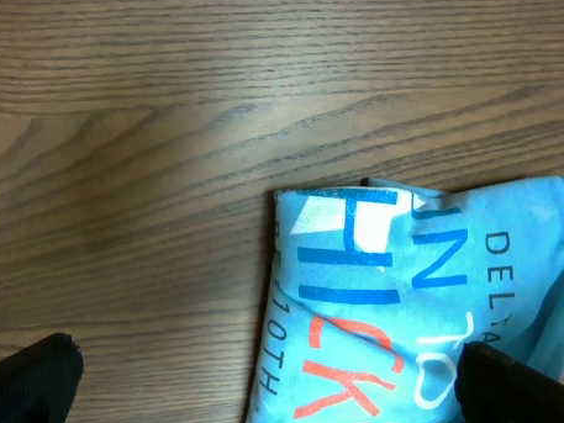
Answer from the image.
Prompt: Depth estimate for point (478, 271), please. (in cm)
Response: 23.0 centimetres

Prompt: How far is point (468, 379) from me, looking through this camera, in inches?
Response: 3.6 inches

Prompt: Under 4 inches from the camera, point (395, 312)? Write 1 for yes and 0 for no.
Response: 0

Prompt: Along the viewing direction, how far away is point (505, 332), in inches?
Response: 9.4 inches

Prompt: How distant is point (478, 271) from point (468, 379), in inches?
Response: 6.1 inches

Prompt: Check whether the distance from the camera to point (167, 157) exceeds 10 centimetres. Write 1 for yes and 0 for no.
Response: 1

